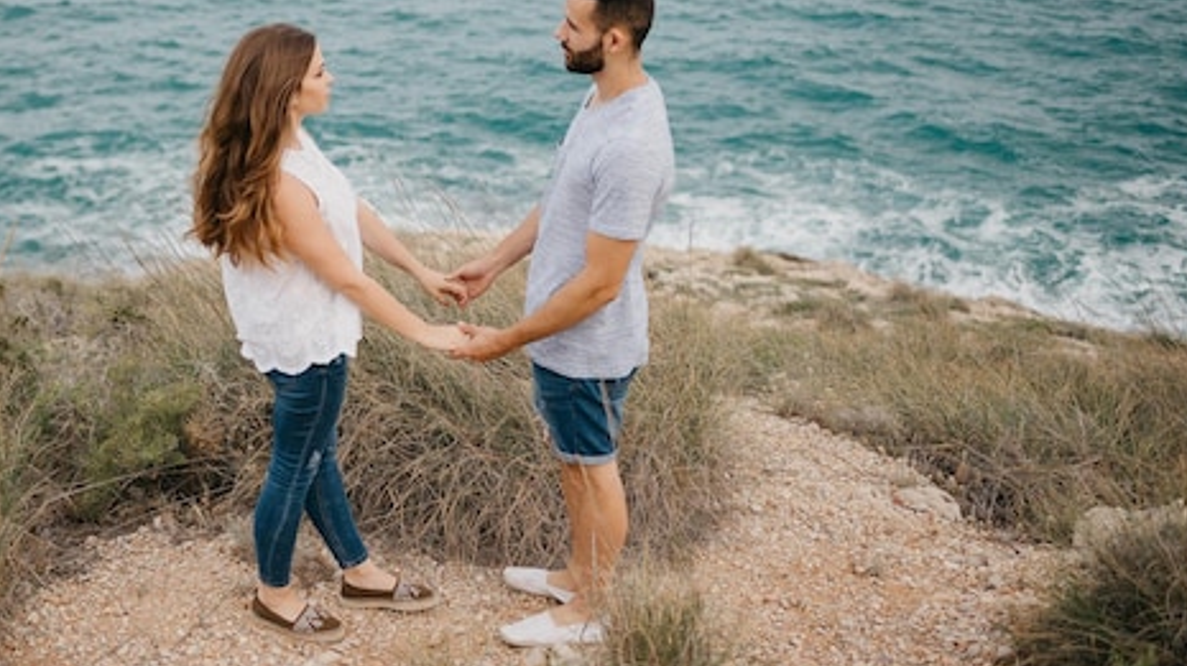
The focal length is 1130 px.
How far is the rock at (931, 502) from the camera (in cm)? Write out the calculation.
Edge pixels: (891, 491), (960, 510)
Physical span ≈ 36.2 cm
Span in the image = √((960 - 891)² + (510 - 491)²) = 72 px
Distance from the camera = focal length × physical span / span in the image = 1130 × 36.2 / 72 = 568.1 cm
